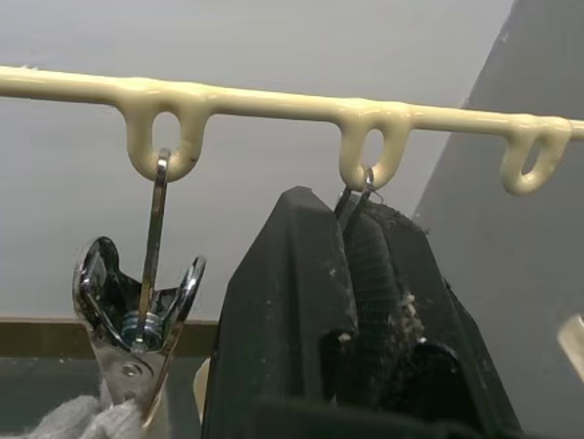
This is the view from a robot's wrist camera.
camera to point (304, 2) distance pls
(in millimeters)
Roughly 564 millimeters
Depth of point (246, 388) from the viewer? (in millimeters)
Roughly 61 millimeters
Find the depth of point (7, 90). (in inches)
Roughly 3.7 inches
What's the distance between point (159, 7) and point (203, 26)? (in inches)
Roughly 2.0 inches
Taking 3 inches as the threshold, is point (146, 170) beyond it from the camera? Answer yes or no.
Yes
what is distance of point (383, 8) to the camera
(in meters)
Roughly 0.589 meters
